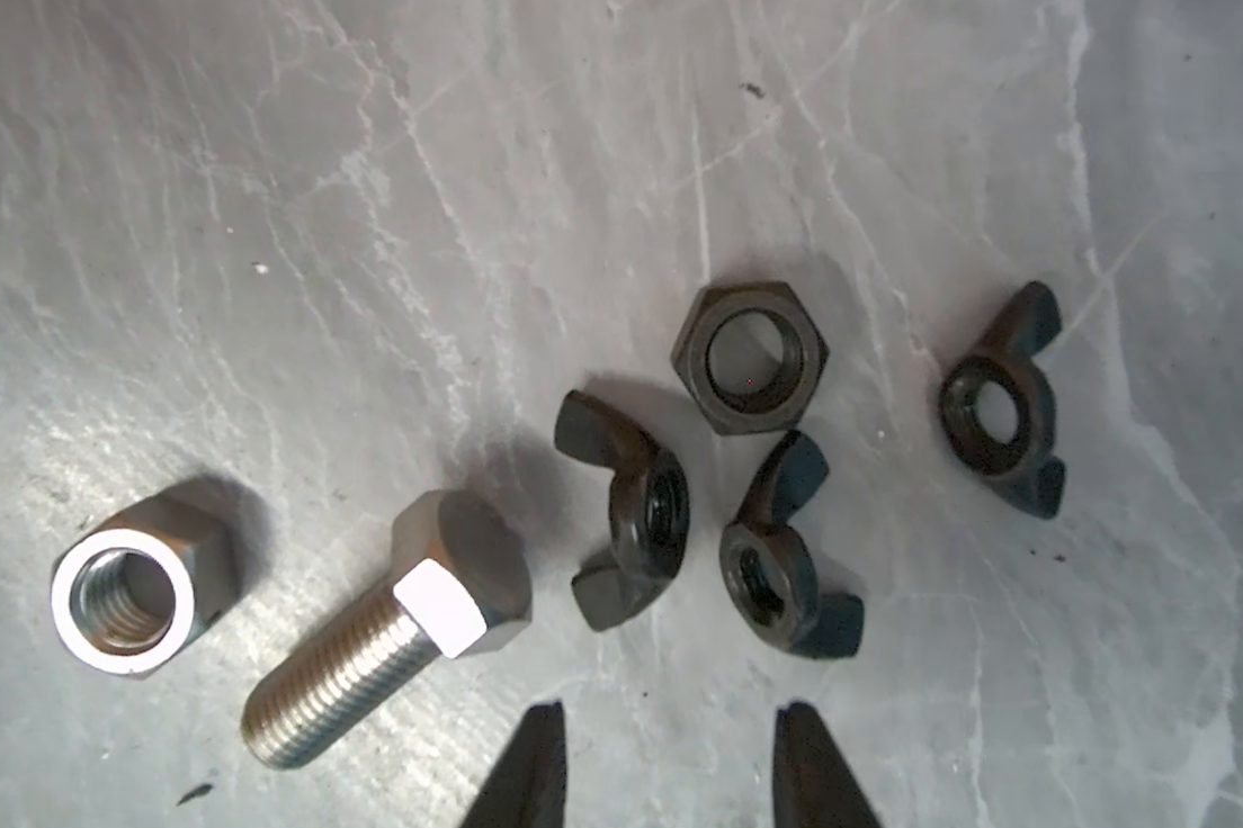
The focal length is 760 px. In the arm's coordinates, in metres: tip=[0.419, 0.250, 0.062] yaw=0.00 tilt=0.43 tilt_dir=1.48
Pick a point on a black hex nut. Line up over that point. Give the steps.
Black hex nut: at (751, 358)
Going straight down, the gripper lands at: (653, 614)
Error right in the image ≈ 0.018 m
Error up in the image ≈ 0.041 m
Image right, in the arm's axes = (cos(yaw), sin(yaw)) = (cos(0.00), sin(0.00)) = (1.000, 0.000)
Image up, in the arm's axes = (-sin(yaw), cos(yaw)) = (0.000, 1.000)
Move = error right × image right + error up × image up = 0.018 × (1.000, 0.000) + 0.041 × (0.000, 1.000) = (0.018, 0.041) m
New position = tip + move = (0.419, 0.250) + (0.018, 0.041) = (0.437, 0.291) m
Distance to move = √(0.018² + 0.041²) = 0.045 m
Already lined up (within 0.02 m)? 0.045 ≥ 0.02, so no
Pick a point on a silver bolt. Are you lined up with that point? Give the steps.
Silver bolt: at (363, 650)
Going straight down, the gripper lands at: (653, 614)
Error right in the image ≈ -0.047 m
Error up in the image ≈ -0.001 m
Image right, in the arm's axes = (cos(yaw), sin(yaw)) = (cos(0.00), sin(0.00)) = (1.000, 0.000)
Image up, in the arm's axes = (-sin(yaw), cos(yaw)) = (0.000, 1.000)
Move = error right × image right + error up × image up = -0.047 × (1.000, 0.000) + (-0.001) × (0.000, 1.000) = (-0.047, -0.001) m
New position = tip + move = (0.419, 0.250) + (-0.047, -0.001) = (0.372, 0.249) m
Distance to move = √((-0.047)² + (-0.001)²) = 0.047 m
Lined up (within 0.02 m)? 0.047 ≥ 0.02, so no
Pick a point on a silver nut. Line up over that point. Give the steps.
Silver nut: at (128, 592)
Going straight down, the gripper lands at: (653, 614)
Error right in the image ≈ -0.088 m
Error up in the image ≈ 0.006 m
Image right, in the arm's axes = (cos(yaw), sin(yaw)) = (cos(0.00), sin(0.00)) = (1.000, 0.000)
Image up, in the arm's axes = (-sin(yaw), cos(yaw)) = (0.000, 1.000)
Move = error right × image right + error up × image up = -0.088 × (1.000, 0.000) + 0.006 × (0.000, 1.000) = (-0.088, 0.006) m
New position = tip + move = (0.419, 0.250) + (-0.088, 0.006) = (0.331, 0.256) m
Distance to move = √((-0.088)² + 0.006²) = 0.088 m
Already lined up (within 0.02 m)? 0.088 ≥ 0.02, so no
